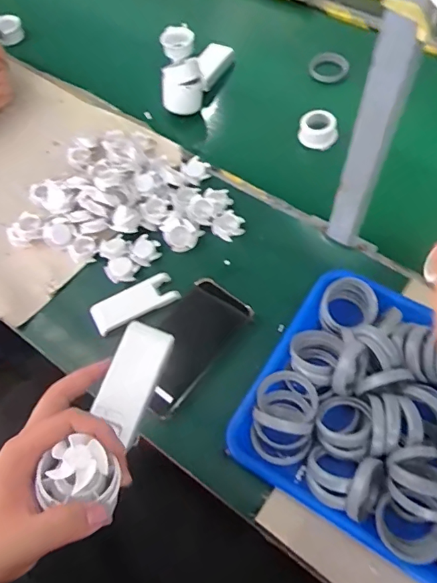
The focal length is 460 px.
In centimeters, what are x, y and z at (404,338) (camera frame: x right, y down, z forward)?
(19.5, 5.0, 48.6)

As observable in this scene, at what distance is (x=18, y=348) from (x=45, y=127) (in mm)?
484

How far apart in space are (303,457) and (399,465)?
0.09 meters

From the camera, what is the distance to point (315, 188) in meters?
0.95

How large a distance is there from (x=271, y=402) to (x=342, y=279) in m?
0.16

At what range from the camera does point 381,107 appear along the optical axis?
39.7cm

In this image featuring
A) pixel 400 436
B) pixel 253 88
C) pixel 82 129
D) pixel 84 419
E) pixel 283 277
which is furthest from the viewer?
pixel 253 88

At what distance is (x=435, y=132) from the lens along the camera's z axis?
0.72 meters

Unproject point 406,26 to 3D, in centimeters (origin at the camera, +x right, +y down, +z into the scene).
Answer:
(13.6, -19.2, 33.5)

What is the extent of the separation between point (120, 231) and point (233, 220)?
150 mm

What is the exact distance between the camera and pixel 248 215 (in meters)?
0.62

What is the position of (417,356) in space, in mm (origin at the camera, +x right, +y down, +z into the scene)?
(204, 66, 475)

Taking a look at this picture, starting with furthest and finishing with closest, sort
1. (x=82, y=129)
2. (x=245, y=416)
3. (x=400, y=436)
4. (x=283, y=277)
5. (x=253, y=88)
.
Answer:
(x=253, y=88)
(x=82, y=129)
(x=283, y=277)
(x=245, y=416)
(x=400, y=436)

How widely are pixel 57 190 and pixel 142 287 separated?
0.629 feet

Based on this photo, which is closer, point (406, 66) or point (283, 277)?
point (406, 66)

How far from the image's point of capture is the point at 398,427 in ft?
1.43

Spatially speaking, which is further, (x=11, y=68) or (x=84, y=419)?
(x=11, y=68)

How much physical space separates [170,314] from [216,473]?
189 mm

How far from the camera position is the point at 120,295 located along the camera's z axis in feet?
1.90

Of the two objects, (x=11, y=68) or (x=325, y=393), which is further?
(x=11, y=68)

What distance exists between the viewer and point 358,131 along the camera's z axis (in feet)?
1.40

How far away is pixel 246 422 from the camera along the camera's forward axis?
0.48 meters

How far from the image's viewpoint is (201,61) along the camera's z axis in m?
0.78
